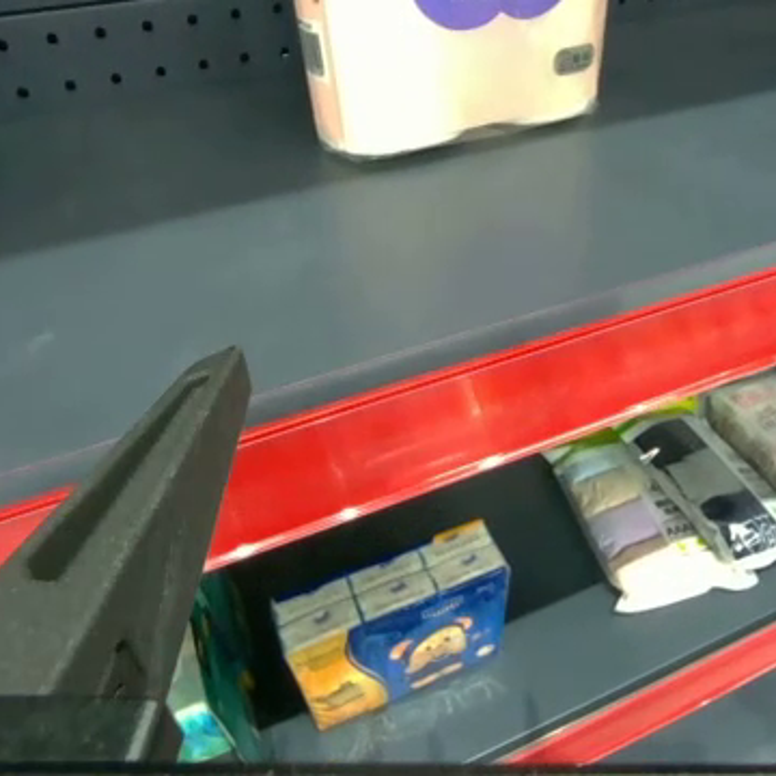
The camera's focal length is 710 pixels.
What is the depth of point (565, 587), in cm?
63.1
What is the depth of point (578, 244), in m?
0.292
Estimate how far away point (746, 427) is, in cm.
71.8
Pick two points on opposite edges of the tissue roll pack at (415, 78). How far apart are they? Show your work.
True size ~ 15.1 cm
Opposite edges: (309, 78), (598, 78)
Size in pixels = 598 - 309 = 289 px
